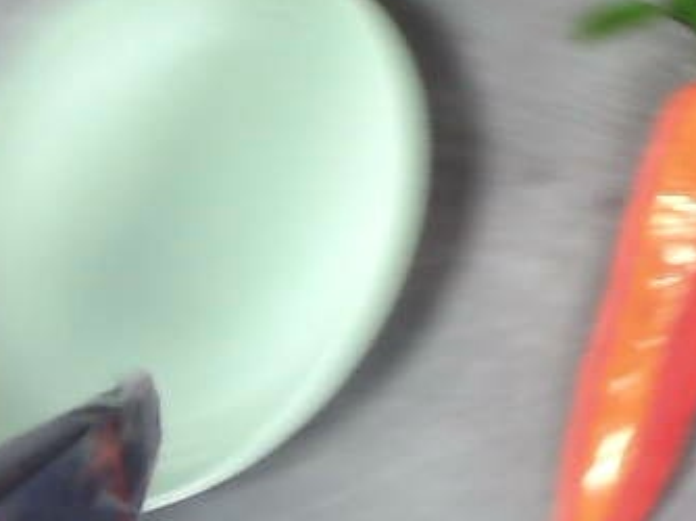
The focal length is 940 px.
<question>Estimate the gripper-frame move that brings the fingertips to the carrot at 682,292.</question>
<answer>4.9 centimetres right / 3.0 centimetres down / 9.7 centimetres forward</answer>
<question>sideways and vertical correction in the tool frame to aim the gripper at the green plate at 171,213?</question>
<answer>11.3 centimetres left / 4.8 centimetres down</answer>
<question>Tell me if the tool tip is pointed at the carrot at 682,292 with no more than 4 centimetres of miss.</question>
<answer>No</answer>
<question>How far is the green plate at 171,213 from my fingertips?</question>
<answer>Approx. 23.5 centimetres</answer>
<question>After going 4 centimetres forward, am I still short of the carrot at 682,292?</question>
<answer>Yes</answer>
